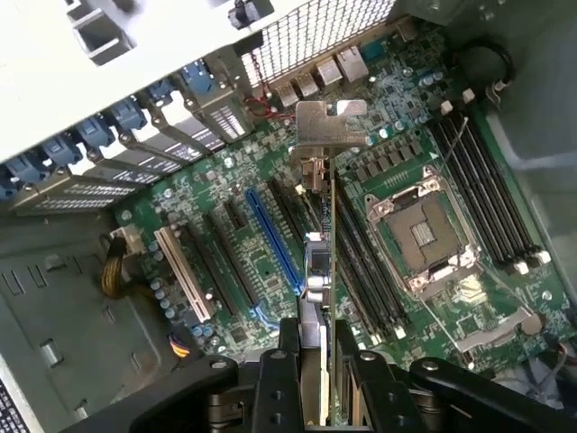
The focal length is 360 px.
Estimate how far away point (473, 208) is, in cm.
29.9
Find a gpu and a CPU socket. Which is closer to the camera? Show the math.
Gpu: at (318, 271), depth ~ 14.6 cm
CPU socket: at (425, 230), depth ~ 30.2 cm
Depths: 14.6 < 30.2
Closer: gpu
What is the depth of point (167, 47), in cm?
15.0
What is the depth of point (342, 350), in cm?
11.7
